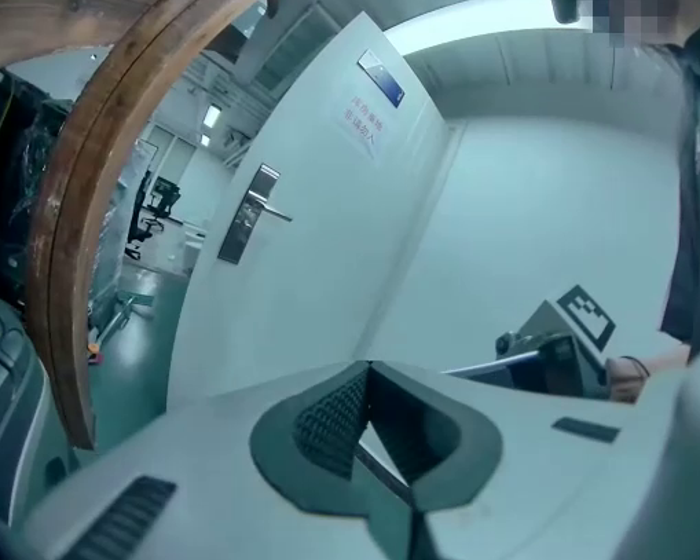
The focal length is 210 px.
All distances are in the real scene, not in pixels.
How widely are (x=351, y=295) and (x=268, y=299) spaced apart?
389mm

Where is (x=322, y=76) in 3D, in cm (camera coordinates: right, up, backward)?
(-11.5, 73.3, -54.9)

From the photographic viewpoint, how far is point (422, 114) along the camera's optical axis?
86.7 centimetres

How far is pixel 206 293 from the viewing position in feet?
2.013

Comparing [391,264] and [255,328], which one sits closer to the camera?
[255,328]

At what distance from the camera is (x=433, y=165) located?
1.046 meters

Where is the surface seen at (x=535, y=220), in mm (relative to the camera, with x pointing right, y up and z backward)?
(855, 254, -724)

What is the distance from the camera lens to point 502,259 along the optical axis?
80.7 cm

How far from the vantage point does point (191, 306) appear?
59.5 cm

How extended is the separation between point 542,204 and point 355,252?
931mm

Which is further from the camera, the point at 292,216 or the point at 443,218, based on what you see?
the point at 443,218

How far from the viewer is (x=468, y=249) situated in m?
0.913

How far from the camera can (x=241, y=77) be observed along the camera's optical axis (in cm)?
159.8

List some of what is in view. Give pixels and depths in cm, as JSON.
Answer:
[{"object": "lock plate", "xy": [246, 216], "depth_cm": 61.5}]

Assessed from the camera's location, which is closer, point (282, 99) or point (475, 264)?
point (282, 99)

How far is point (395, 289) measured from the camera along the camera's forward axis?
111.8 cm

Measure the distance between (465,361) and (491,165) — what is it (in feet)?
3.362

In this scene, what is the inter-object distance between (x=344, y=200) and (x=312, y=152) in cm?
22.6
